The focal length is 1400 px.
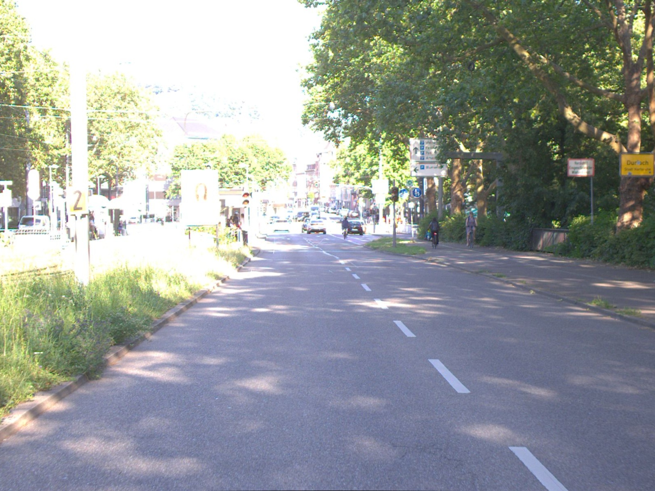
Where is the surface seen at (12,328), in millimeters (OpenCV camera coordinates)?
(-2710, 706, 12032)

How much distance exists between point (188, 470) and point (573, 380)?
6030 mm

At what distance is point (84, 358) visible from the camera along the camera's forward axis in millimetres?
13066

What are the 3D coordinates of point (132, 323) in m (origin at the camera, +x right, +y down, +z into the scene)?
(-2.21, 0.88, 15.91)

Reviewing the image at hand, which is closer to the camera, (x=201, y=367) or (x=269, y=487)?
(x=269, y=487)

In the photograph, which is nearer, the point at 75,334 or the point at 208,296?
the point at 75,334

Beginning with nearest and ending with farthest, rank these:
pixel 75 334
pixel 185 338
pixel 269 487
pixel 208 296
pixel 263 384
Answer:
pixel 269 487 → pixel 263 384 → pixel 75 334 → pixel 185 338 → pixel 208 296

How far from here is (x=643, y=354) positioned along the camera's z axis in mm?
16383

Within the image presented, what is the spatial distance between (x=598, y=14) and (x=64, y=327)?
39496 millimetres

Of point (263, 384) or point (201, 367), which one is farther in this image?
point (201, 367)

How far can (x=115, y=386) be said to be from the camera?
42.0 ft

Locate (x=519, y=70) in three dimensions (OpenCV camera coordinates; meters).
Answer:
(6.84, -6.20, 49.97)

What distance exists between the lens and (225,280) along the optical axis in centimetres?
3213

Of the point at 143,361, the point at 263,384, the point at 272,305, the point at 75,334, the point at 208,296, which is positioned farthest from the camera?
the point at 208,296

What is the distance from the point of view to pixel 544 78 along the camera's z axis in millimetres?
51400

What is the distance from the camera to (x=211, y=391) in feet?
40.3

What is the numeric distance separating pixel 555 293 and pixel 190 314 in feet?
33.8

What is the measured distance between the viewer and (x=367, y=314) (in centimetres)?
2235

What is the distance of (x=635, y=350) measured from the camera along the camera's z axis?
17.0 metres

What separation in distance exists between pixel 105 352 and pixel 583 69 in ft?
134

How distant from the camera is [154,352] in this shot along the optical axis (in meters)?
15.8

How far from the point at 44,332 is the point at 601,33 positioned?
134 feet

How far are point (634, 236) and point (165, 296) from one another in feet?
78.3
